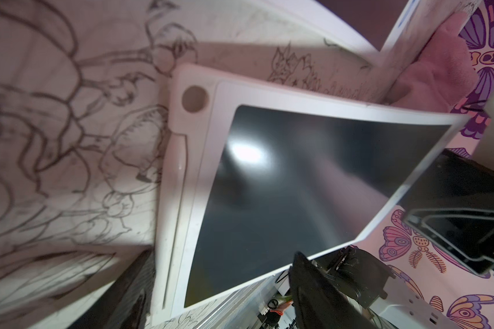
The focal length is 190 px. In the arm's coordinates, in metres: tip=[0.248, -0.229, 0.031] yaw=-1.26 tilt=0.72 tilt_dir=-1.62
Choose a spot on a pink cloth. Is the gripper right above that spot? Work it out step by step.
Pink cloth: pixel (438, 79)
Where the gripper would land: (214, 249)
Offset right in the picture ~ 0.319 m
Offset up in the picture ~ 0.011 m
Picture right, in the arm's axes = (cos(yaw), sin(yaw)) = (cos(-1.26), sin(-1.26)) = (0.306, -0.952)
Picture up, in the arm's axes = (-sin(yaw), cos(yaw)) = (0.952, 0.306)
Move = offset right * picture right + offset up * picture up = 0.319 * (0.306, -0.952) + 0.011 * (0.952, 0.306) = (0.108, -0.300) m
Target = tip + move = (0.248, -0.229) + (0.108, -0.300) = (0.356, -0.529) m
Length of the move = sqrt(0.108**2 + (-0.300)**2) = 0.319 m
Lined up (within 0.02 m)? 0.319 >= 0.02, so no
